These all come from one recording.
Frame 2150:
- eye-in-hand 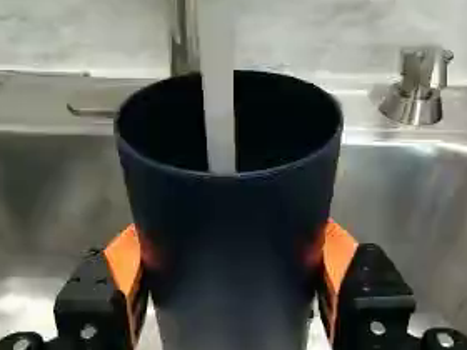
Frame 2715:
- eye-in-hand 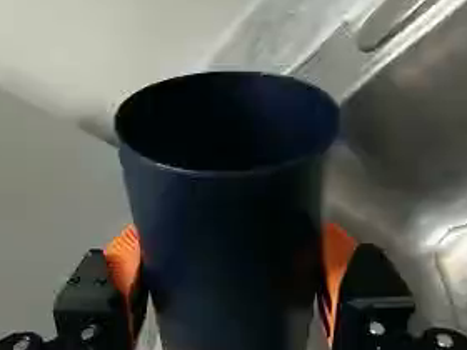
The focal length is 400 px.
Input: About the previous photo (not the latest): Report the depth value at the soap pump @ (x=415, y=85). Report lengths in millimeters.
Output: It's roughly 336 millimetres from the lens.
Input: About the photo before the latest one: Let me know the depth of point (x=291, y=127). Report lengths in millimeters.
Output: Roughly 146 millimetres from the viewpoint.
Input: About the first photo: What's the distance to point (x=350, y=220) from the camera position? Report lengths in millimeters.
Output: The depth is 373 millimetres.
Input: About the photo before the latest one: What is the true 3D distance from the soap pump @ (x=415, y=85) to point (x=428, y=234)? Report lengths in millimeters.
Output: Close to 131 millimetres.
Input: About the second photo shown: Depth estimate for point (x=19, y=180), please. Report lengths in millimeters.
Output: I'd estimate 475 millimetres.
